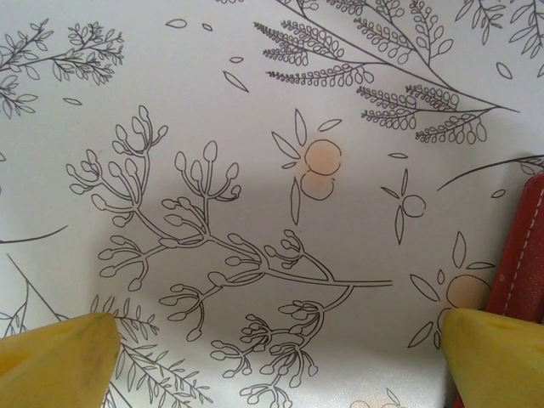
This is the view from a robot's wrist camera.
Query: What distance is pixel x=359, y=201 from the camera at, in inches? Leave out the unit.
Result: 3.8
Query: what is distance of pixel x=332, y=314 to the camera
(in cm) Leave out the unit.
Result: 9.9
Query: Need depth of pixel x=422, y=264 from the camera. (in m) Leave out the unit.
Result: 0.096
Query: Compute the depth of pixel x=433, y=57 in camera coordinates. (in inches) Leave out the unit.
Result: 3.6
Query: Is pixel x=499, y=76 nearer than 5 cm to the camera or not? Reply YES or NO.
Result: NO
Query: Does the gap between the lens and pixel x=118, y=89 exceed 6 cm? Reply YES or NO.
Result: YES
